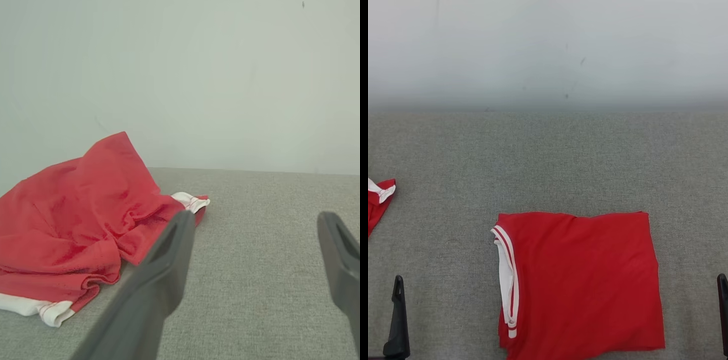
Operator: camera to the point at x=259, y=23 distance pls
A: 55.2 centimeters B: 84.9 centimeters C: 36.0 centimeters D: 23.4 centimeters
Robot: A
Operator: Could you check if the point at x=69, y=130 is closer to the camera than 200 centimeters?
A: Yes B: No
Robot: A
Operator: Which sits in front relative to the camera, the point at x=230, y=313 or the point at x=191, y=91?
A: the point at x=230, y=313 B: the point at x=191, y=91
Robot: A
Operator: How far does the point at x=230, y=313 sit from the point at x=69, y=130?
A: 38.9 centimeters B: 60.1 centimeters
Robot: B
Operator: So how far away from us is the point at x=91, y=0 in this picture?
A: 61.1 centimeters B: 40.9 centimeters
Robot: A
